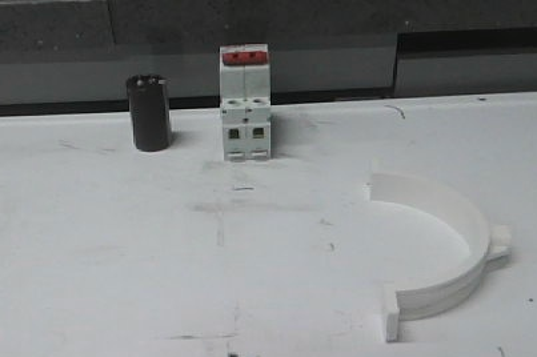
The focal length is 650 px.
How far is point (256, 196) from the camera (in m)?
0.444
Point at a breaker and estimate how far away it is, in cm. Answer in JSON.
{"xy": [245, 72], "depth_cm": 45.6}
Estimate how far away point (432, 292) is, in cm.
33.4
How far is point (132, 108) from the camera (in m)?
0.488
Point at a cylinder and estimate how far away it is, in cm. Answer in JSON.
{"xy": [145, 89], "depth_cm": 47.6}
